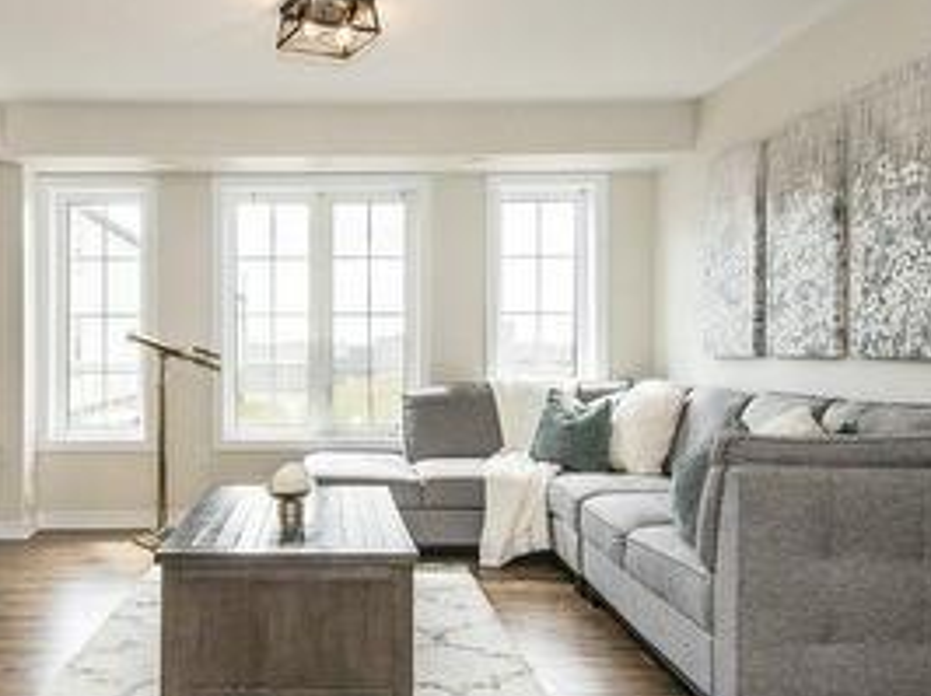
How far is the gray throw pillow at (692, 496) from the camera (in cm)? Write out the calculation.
Opposite edges: (713, 434), (691, 545)
Real size ≈ 37.0 cm
Size in pixels = √((713 − 691)² + (545 − 434)²) = 113 px
Focal length ≈ 910 px
Depth = focal length × real size ÷ size in pixels = 910 × 37.0 ÷ 113 = 298.0 cm
